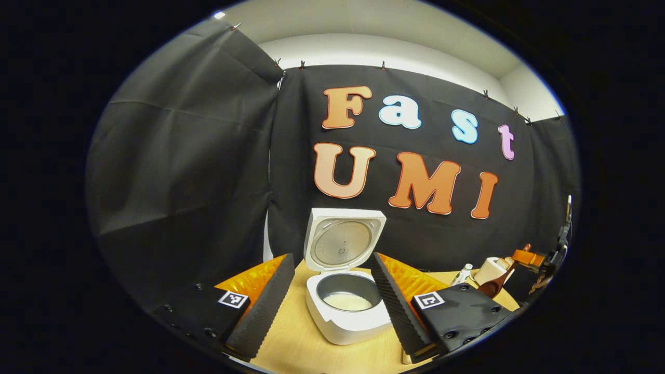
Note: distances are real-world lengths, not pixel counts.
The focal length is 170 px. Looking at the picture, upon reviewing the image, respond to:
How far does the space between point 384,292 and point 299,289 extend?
2.091 ft

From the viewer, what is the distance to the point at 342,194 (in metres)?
0.871

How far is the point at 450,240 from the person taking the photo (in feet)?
2.422

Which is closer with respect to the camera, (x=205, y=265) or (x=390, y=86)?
(x=205, y=265)

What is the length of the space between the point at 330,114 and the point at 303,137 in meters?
0.221

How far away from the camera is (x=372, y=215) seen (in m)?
0.464

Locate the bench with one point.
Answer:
(291, 347)

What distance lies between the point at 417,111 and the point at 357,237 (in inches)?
31.84

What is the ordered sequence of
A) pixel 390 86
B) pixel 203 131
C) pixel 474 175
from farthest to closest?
pixel 390 86, pixel 474 175, pixel 203 131

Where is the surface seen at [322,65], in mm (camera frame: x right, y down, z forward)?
(-77, -954, 830)

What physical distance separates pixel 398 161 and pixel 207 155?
0.881 metres

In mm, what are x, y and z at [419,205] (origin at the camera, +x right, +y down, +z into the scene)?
(441, 100, 773)

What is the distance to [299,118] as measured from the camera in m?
0.904

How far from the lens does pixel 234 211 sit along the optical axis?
0.696 metres

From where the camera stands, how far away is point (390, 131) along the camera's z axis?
788 mm

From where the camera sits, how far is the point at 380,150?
805 millimetres

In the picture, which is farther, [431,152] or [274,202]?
[274,202]

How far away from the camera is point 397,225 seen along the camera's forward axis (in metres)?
0.808
